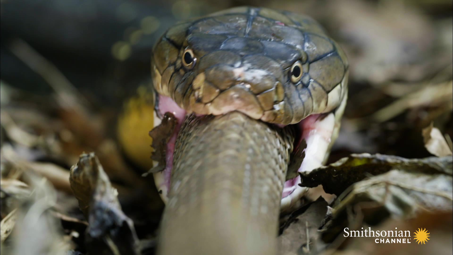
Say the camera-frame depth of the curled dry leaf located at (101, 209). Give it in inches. About 7.0 in
